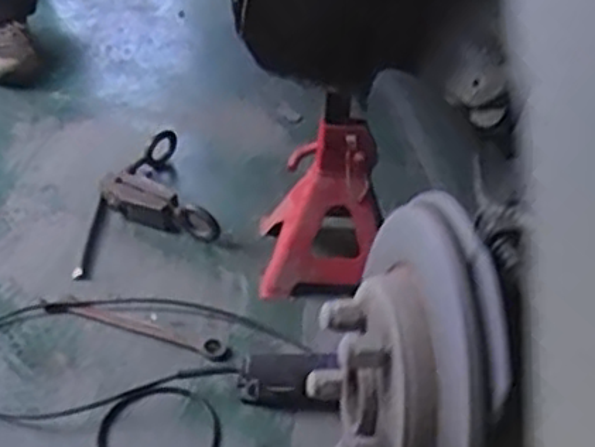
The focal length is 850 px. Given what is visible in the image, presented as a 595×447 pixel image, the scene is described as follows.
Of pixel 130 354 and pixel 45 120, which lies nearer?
pixel 130 354

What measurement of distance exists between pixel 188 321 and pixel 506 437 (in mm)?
707

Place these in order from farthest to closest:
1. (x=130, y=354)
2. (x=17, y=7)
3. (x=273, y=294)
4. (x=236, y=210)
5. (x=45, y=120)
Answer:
1. (x=17, y=7)
2. (x=45, y=120)
3. (x=236, y=210)
4. (x=273, y=294)
5. (x=130, y=354)

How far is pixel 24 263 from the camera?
1.219 metres

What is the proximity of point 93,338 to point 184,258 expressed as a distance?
0.667 ft

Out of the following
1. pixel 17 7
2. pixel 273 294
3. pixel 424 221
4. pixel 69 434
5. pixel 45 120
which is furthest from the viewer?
pixel 17 7

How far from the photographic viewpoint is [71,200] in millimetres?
1355

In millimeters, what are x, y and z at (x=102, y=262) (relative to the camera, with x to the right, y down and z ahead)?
(-280, 56, 1227)

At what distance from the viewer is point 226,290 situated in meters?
1.201

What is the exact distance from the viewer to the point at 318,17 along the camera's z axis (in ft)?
3.583

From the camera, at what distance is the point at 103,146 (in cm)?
149.0

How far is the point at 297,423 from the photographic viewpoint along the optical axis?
3.287 feet

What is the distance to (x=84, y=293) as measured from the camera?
116.1cm

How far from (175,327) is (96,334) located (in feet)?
0.331

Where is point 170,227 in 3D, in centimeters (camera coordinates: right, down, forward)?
(-19.2, 0.5, 128.7)

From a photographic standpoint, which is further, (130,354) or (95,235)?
(95,235)

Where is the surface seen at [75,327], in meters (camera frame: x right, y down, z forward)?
(-0.288, 0.135, 1.108)

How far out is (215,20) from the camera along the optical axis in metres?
2.444

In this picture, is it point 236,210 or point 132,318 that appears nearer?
point 132,318

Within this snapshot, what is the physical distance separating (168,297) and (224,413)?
0.214 metres

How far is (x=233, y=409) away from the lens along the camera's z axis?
102.1 centimetres

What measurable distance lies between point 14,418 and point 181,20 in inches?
50.35

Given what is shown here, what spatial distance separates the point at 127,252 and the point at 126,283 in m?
0.083
